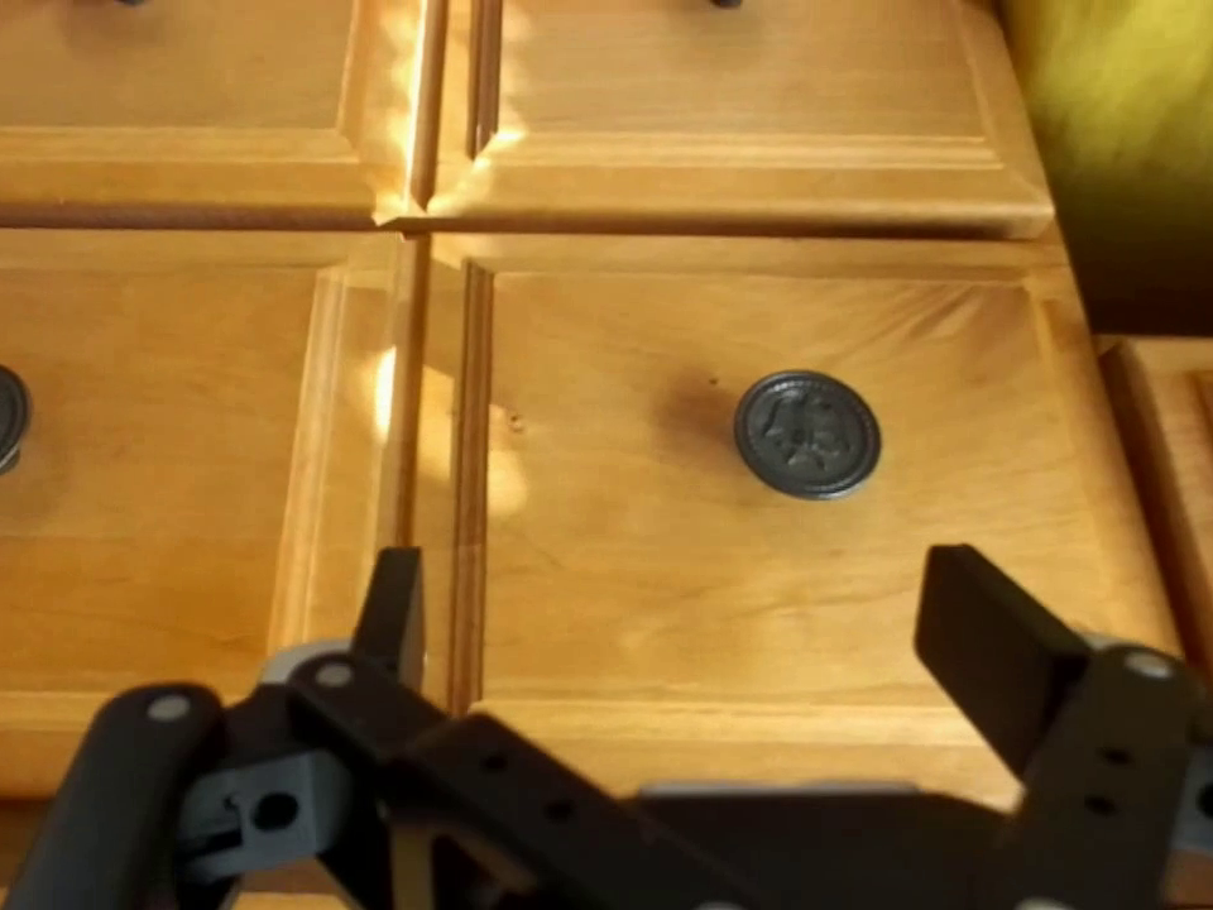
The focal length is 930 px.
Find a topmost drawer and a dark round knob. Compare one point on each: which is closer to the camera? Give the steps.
Topmost drawer: pixel (612, 340), depth ≈ 23.0 cm
Dark round knob: pixel (806, 434), depth ≈ 19.7 cm
Compare the depths: 19.7 < 23.0
Closer to the camera: dark round knob
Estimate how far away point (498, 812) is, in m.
0.084
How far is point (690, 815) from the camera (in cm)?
8.9
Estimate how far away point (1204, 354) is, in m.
0.227
